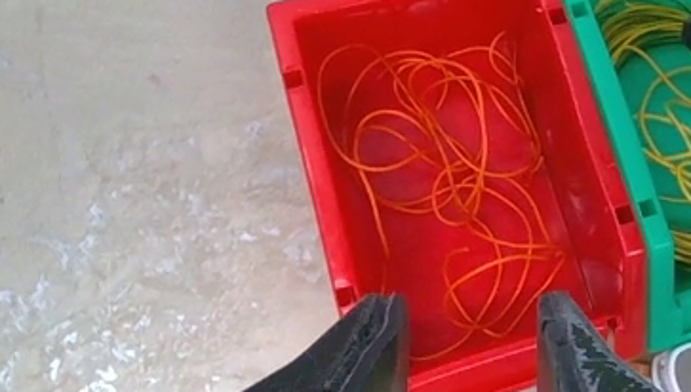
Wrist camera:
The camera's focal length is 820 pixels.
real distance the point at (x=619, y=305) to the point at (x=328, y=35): 17 centimeters
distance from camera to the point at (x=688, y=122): 39 centimeters
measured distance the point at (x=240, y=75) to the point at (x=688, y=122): 23 centimeters
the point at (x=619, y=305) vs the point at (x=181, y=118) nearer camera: The point at (x=619, y=305)
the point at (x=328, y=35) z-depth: 35 centimeters
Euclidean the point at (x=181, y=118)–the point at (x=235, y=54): 4 centimeters
